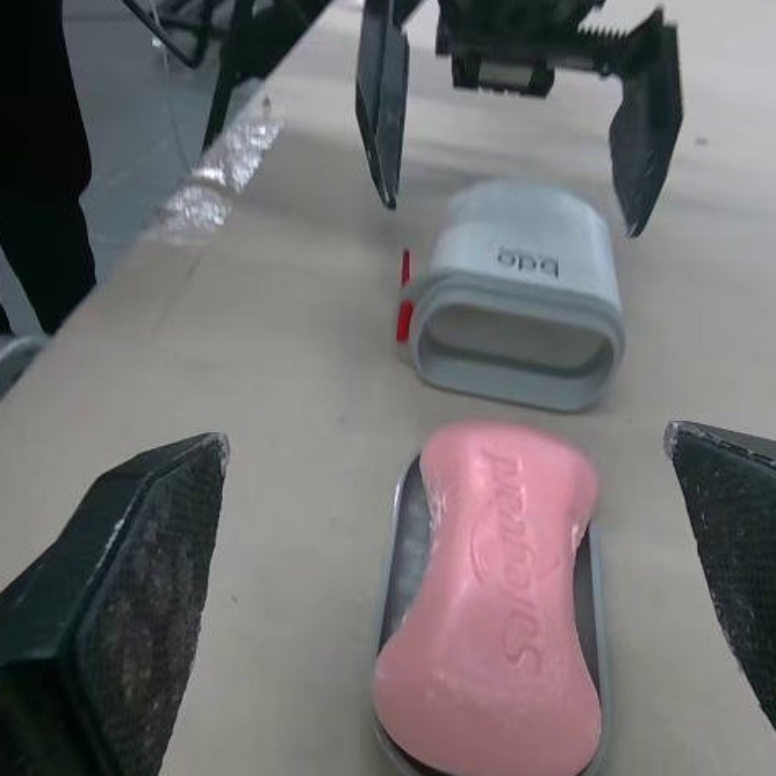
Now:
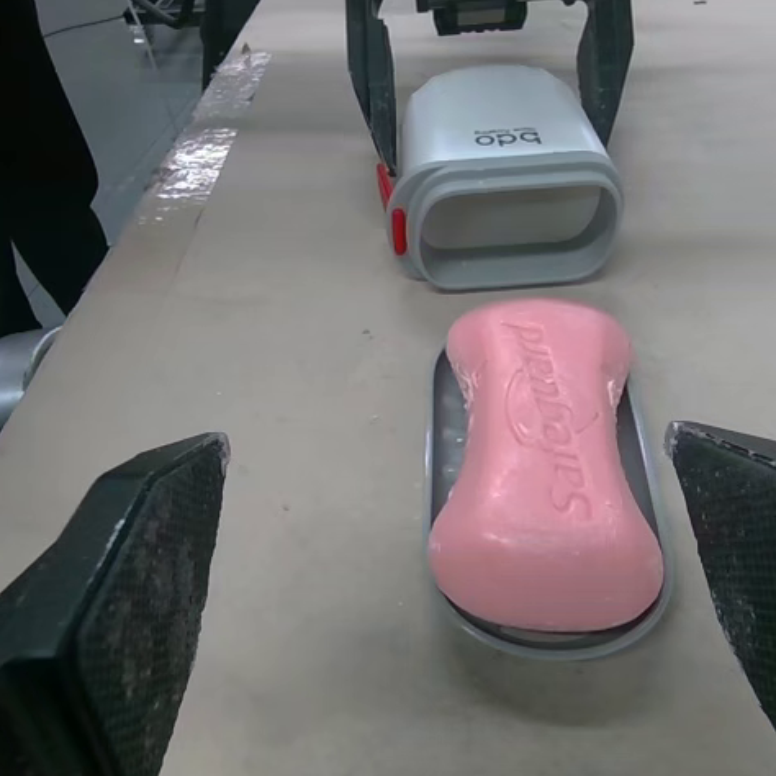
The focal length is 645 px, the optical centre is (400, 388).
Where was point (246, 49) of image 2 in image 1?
[267, 103]
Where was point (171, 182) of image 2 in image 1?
[171, 227]
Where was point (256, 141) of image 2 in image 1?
[265, 202]
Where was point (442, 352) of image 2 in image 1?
[416, 461]
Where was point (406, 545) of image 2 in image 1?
[351, 660]
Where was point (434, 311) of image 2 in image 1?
[419, 408]
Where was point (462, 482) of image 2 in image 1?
[417, 610]
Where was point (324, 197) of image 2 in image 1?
[322, 270]
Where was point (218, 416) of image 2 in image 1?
hidden
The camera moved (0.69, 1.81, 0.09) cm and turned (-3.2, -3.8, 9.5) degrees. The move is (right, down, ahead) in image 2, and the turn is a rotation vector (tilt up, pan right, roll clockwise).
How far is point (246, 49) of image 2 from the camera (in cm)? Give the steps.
In image 1: (267, 103)
Lens distortion: small
Without the rotation = (267, 103) rotated by (3.2, 3.8, -9.5) degrees = (260, 86)
Parallax in y = 86 - 49 = 37 px
Pixels from centre = 86 - 388 = -302 px
Depth = (focal length * move down - pixels from centre * move ahead) / parallax = (645 * 1.81 - (-302) * 0.09) / 37 = (1167.45 - (-27.18)) / 37 = 1194.63 / 37 = 32.3 cm
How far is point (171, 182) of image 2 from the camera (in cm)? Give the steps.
In image 1: (171, 227)
Lens distortion: small
Without the rotation = (171, 227) rotated by (3.2, 3.8, -9.5) degrees = (189, 229)
Parallax in y = 229 - 182 = 47 px
Pixels from centre = 229 - 388 = -159 px
Depth = (focal length * move down - pixels from centre * move ahead) / parallax = (645 * 1.81 - (-159) * 0.09) / 47 = (1167.45 - (-14.31)) / 47 = 1181.76 / 47 = 25.1 cm
